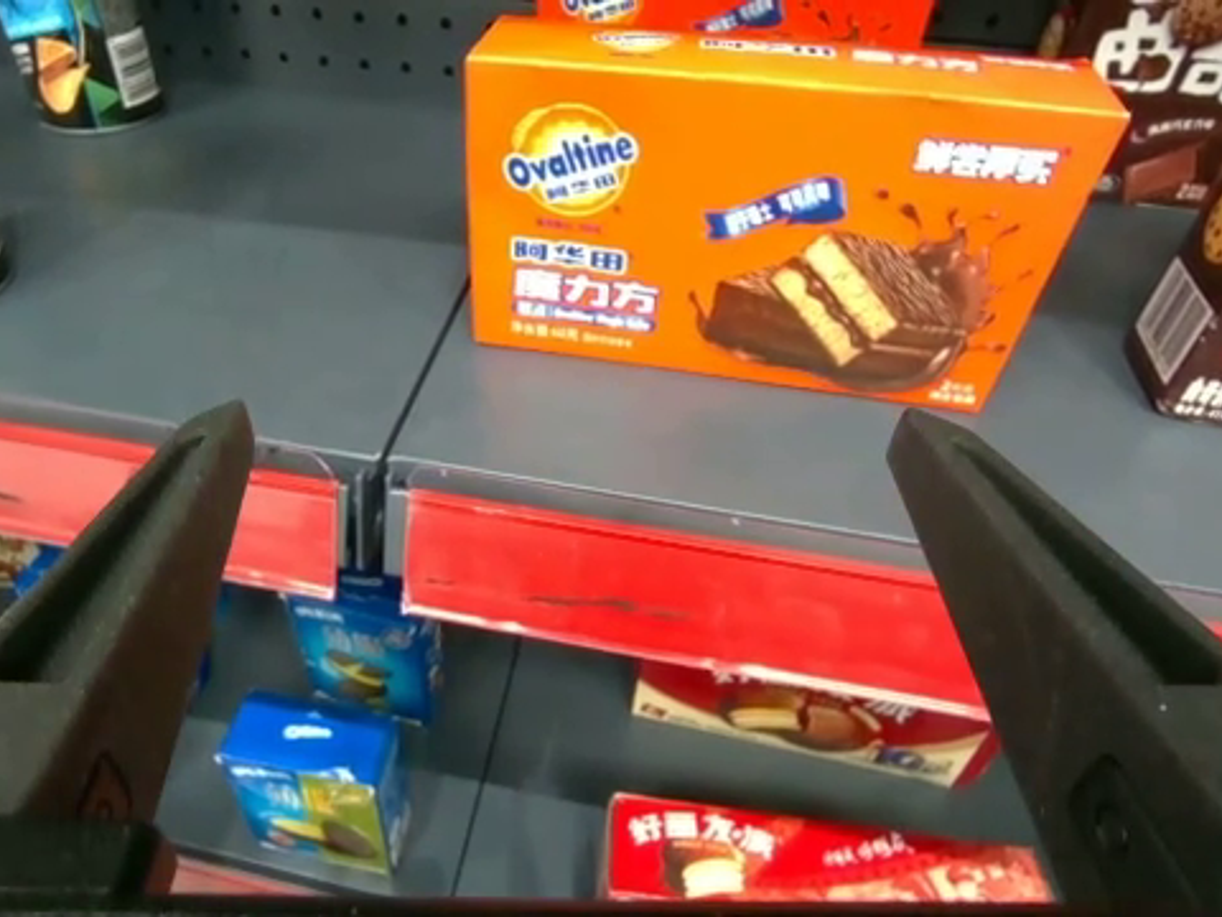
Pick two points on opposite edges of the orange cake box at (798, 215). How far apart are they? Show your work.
Actual span ≈ 16.6 cm
Edges: (468, 186), (1064, 240)
Apparent span = √((1064 − 468)² + (240 − 186)²) = 598 px
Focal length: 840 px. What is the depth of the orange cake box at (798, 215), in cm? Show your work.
Depth = focal length × actual span / apparent span = 840 × 16.6 / 598 = 23.3 cm
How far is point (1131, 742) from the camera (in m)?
0.074
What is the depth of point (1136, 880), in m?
0.073
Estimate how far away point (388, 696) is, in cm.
59.8
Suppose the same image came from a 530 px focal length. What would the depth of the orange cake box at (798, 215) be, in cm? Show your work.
Depth = focal length × actual span / apparent span = 530 × 16.6 / 598 = 14.7 cm
